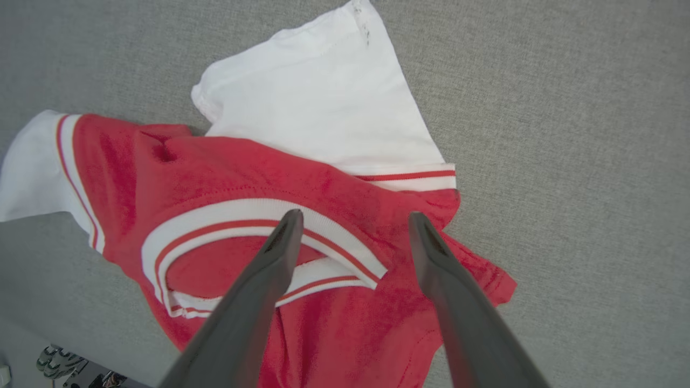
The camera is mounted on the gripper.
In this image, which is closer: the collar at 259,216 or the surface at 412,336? The collar at 259,216, I think.
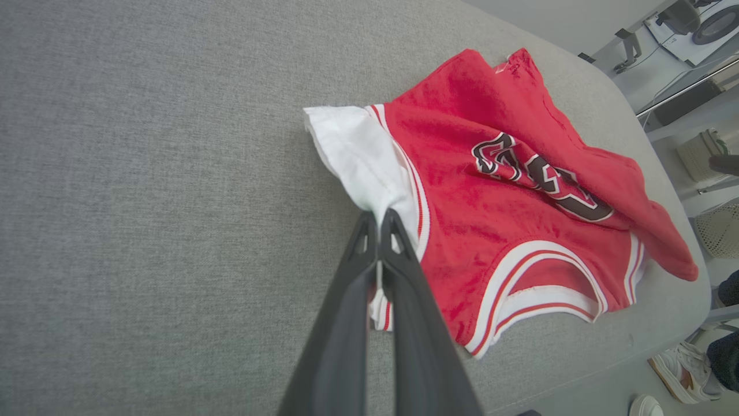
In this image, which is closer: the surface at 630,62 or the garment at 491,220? The garment at 491,220, I think.
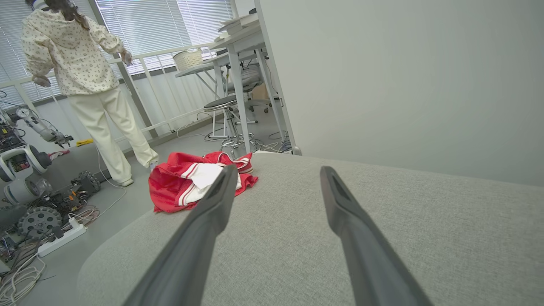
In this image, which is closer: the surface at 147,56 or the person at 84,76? The person at 84,76, I think.
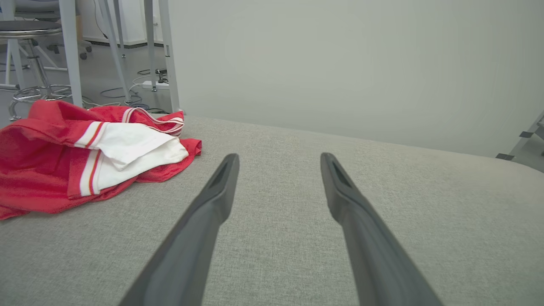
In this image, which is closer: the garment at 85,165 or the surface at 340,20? The garment at 85,165, I think.
